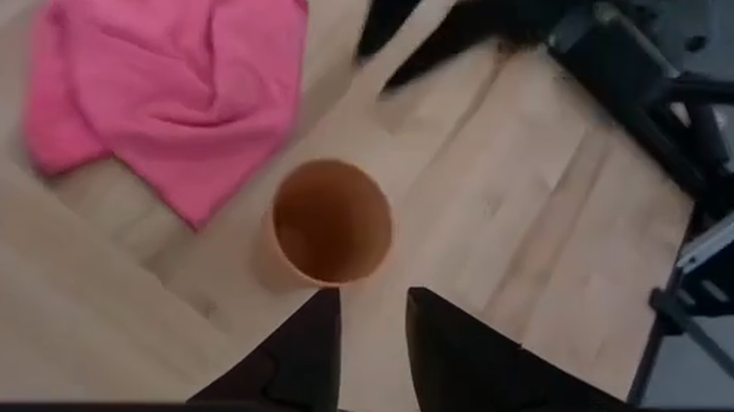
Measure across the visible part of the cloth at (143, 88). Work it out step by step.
Physical size: about 21.9 cm
Edges: (29, 77), (297, 105)
Apparent size = sqrt((297 - 29)^2 + (105 - 77)^2) = 269 px
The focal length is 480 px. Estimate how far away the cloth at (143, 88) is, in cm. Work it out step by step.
Distance = focal length * physical size / apparent size = 480 * 21.9 / 269 = 39.1 cm
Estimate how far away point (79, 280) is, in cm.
31.8
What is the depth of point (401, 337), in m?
0.445
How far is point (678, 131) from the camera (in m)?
0.658
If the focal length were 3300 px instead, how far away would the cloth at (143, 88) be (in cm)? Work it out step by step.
Distance = focal length * physical size / apparent size = 3300 * 21.9 / 269 = 268.7 cm
